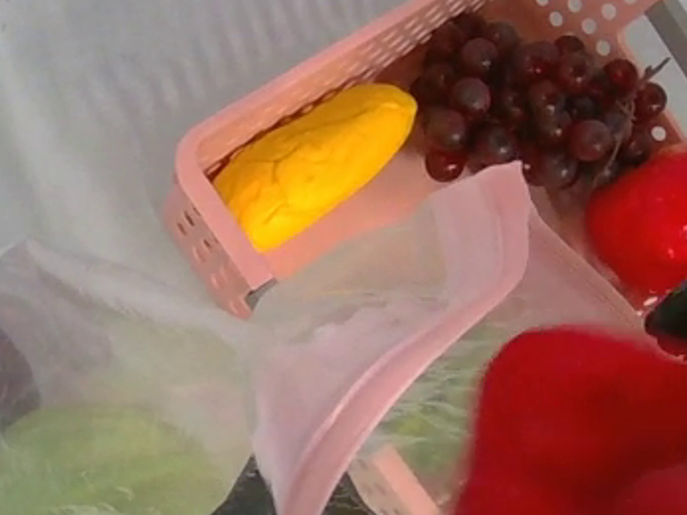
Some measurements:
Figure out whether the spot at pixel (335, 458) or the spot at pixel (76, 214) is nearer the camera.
The spot at pixel (335, 458)
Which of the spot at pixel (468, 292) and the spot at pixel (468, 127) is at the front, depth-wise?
The spot at pixel (468, 292)
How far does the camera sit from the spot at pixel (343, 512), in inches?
Roughly 4.0 inches
